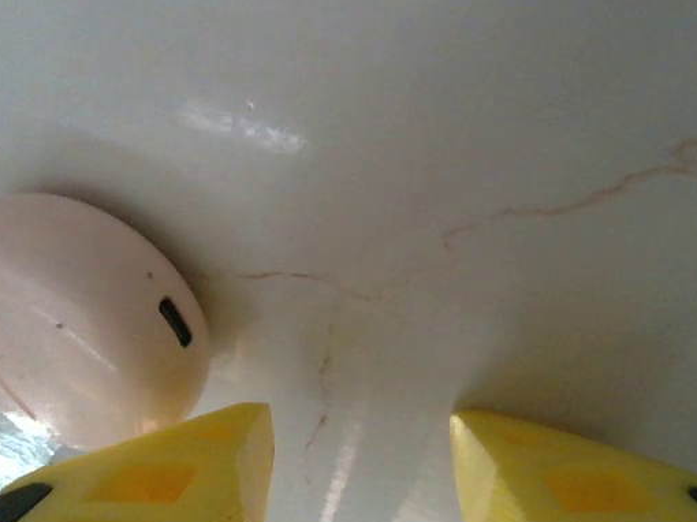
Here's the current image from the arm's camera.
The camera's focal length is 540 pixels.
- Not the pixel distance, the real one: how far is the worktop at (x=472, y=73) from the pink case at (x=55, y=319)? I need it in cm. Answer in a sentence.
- The distance separating the worktop at (x=472, y=73) and the pink case at (x=55, y=319) is roughly 6.4 cm.
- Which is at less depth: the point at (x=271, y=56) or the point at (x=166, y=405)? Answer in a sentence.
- In the depth comparison of the point at (x=271, y=56) and the point at (x=166, y=405), the closer one is the point at (x=271, y=56).
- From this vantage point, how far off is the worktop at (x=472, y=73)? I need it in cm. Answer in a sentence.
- Looking through the camera, the worktop at (x=472, y=73) is about 5.6 cm away.
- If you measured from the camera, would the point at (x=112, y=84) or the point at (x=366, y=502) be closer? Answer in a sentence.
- Depth-wise, of the point at (x=112, y=84) and the point at (x=366, y=502), the nearer is the point at (x=112, y=84).
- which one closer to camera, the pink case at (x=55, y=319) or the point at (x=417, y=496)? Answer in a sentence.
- The pink case at (x=55, y=319) and the point at (x=417, y=496) differ in depth, and the closer of them is the pink case at (x=55, y=319).
